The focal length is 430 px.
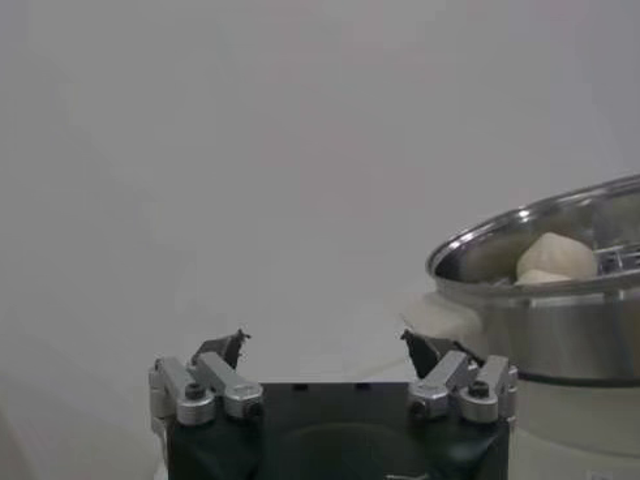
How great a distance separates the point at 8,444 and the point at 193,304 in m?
0.374

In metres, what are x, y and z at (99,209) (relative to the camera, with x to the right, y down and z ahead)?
(-0.335, -0.047, 0.635)

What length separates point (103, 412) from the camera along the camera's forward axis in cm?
68.0

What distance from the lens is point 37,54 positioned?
1.935 feet

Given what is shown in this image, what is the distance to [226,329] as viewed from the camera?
0.698m

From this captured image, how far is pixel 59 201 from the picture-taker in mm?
623

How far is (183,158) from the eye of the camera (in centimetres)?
64.6

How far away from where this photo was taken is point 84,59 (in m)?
0.602

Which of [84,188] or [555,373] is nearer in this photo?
[555,373]

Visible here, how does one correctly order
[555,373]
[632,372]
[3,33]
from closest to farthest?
[632,372] → [555,373] → [3,33]

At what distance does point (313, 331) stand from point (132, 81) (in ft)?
1.579

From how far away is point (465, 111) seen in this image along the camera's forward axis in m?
0.714

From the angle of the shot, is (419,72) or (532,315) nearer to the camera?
(532,315)

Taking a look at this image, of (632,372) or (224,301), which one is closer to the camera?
(632,372)

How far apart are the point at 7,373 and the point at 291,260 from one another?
480 millimetres

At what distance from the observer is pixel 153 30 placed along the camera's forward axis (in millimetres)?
613

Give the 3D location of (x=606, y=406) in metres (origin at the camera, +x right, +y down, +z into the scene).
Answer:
(0.182, 0.106, 0.278)

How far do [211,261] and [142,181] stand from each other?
0.160 m

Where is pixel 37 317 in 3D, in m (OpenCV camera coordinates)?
(-0.439, 0.120, 0.640)

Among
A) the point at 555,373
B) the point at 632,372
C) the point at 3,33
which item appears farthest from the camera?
the point at 3,33

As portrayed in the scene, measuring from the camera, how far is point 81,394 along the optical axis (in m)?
0.669

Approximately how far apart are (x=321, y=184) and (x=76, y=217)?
0.379 metres

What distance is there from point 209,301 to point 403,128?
0.420 m
